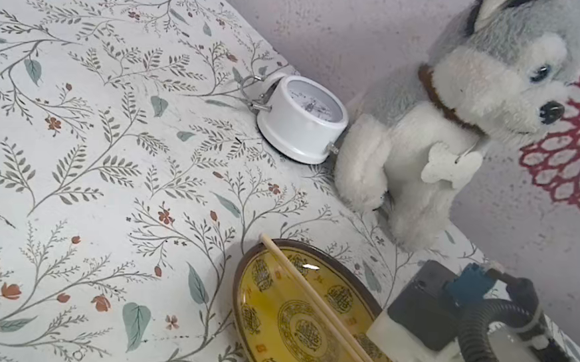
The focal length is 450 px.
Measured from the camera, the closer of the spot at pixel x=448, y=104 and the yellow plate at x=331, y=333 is the yellow plate at x=331, y=333.
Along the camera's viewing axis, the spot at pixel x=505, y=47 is 16.5 inches out.
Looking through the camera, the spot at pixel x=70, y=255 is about 10.2 inches away.
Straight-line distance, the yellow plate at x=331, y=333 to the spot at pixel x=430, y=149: 7.8 inches.
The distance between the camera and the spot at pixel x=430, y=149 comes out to 18.6 inches.
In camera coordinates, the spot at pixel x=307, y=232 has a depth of 17.0 inches.
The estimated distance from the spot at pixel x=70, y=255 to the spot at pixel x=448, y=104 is 13.5 inches.
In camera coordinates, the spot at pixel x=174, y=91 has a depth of 17.8 inches.
